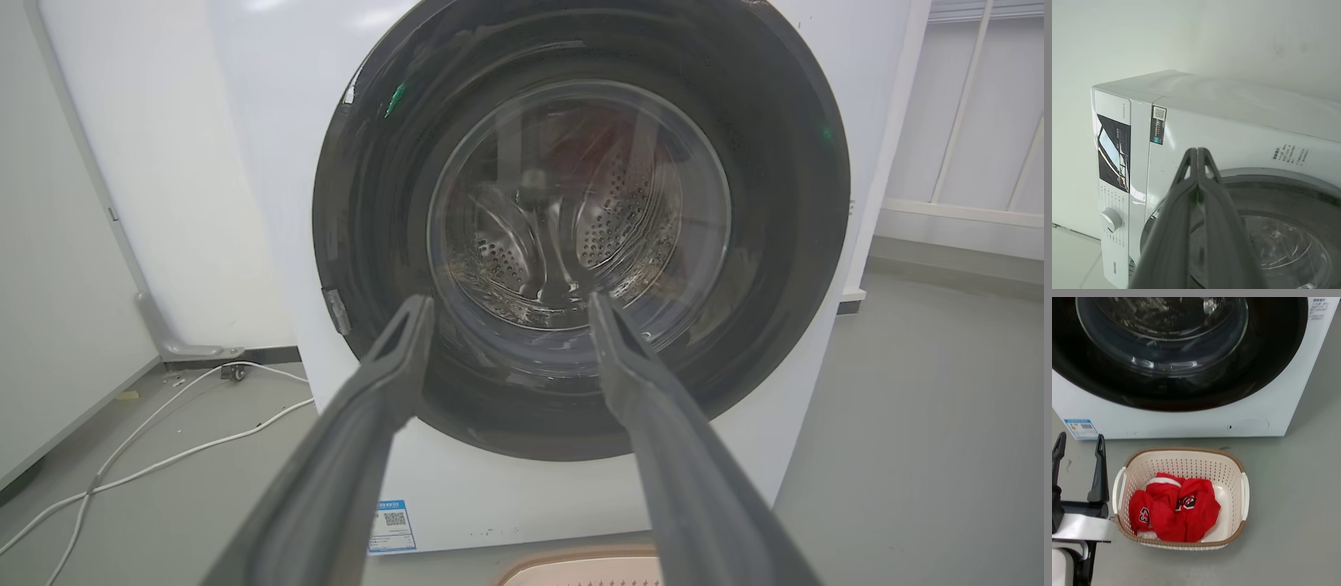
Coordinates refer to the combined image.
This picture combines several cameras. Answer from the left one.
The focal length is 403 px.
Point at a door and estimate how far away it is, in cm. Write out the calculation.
Location: (783, 244)
Endpoints: (313, 230), (845, 230)
Size in the image = 845 - 313 = 532 px
True size ≈ 48.5 cm
Distance = focal length * true size / size in the image = 403 * 48.5 / 532 = 36.7 cm
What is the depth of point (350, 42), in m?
0.321
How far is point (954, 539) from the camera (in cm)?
55.8
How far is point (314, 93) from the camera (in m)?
0.333
